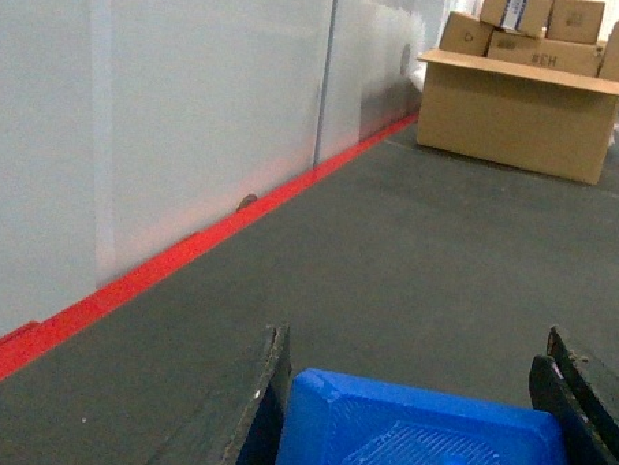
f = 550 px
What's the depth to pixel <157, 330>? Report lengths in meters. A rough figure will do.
0.58

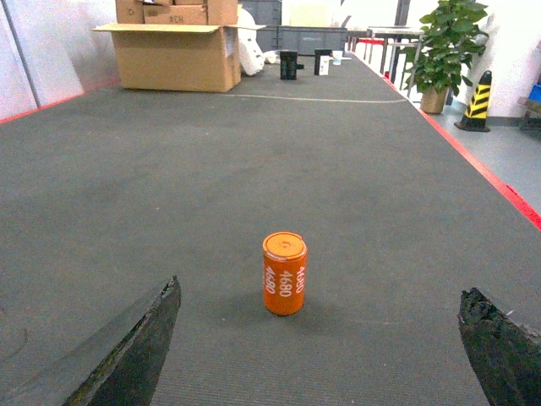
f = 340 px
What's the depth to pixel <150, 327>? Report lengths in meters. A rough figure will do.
0.08

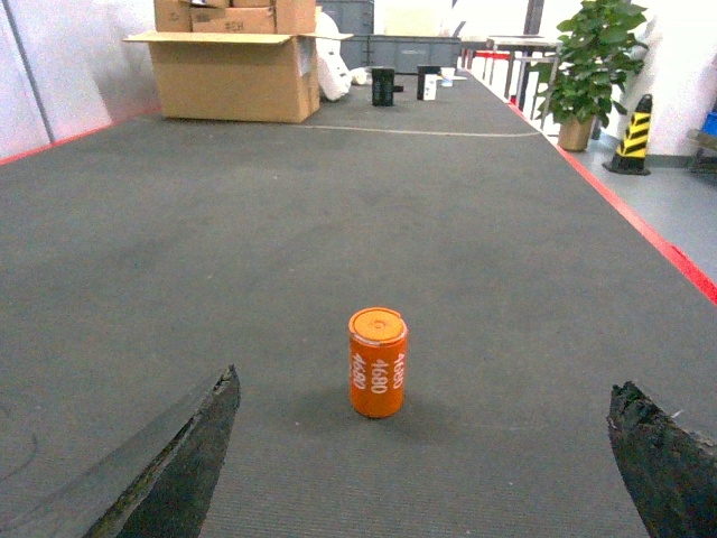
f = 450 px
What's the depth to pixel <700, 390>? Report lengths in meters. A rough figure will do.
0.40

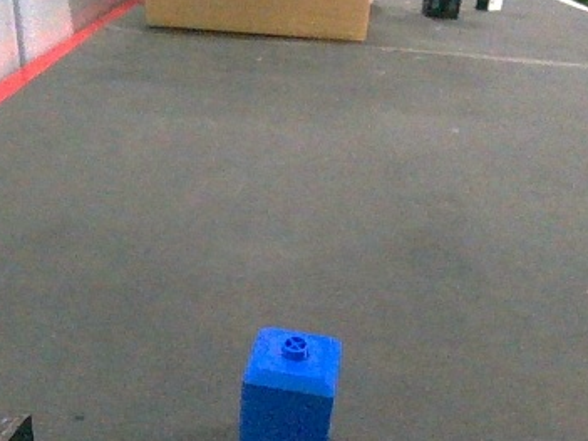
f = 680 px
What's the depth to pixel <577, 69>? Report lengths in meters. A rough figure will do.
1.34

